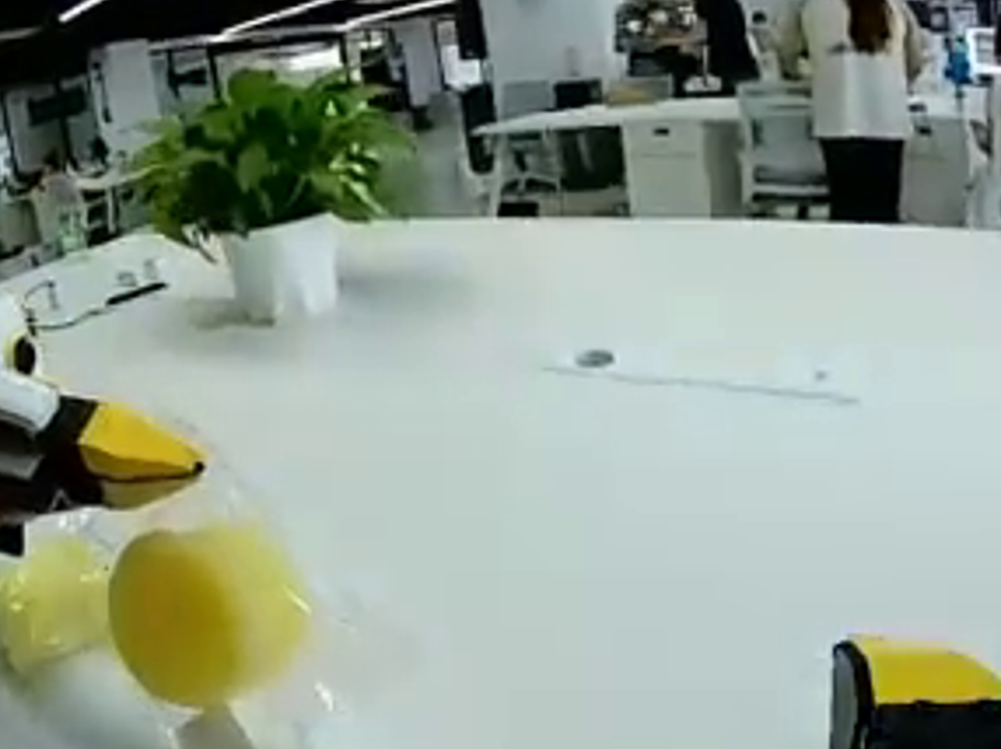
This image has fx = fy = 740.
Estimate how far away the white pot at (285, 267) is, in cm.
95.8
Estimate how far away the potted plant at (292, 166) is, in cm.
94.7
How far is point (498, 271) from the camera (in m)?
1.016
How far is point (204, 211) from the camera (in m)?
0.902
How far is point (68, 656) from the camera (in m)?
0.382
